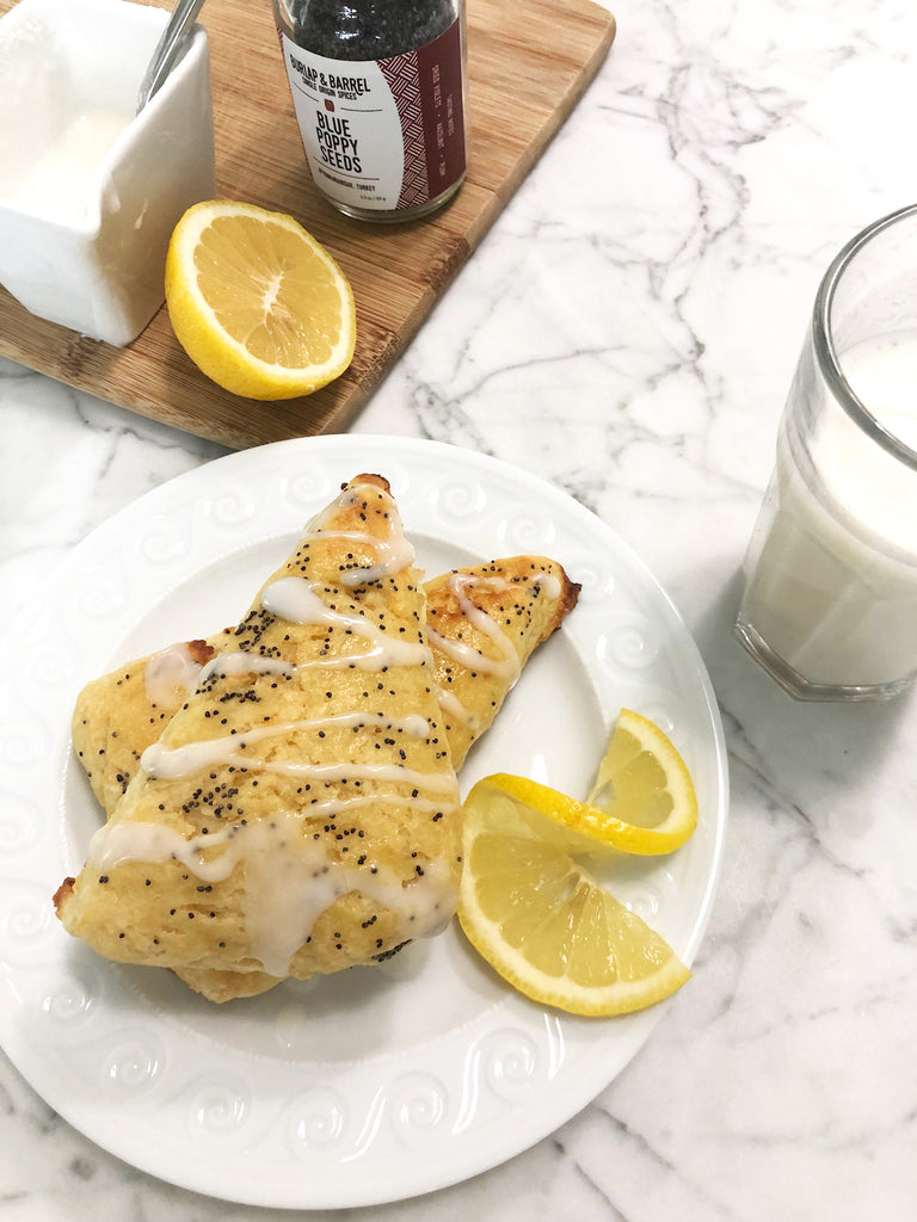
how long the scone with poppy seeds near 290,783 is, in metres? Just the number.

0.118

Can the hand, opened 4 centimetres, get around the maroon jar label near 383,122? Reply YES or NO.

NO

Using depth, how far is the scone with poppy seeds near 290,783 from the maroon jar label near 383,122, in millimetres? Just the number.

206

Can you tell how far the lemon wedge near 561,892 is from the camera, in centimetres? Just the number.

36.9

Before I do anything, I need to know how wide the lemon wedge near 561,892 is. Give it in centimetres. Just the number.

6.2

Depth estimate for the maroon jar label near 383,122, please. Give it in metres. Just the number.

0.445

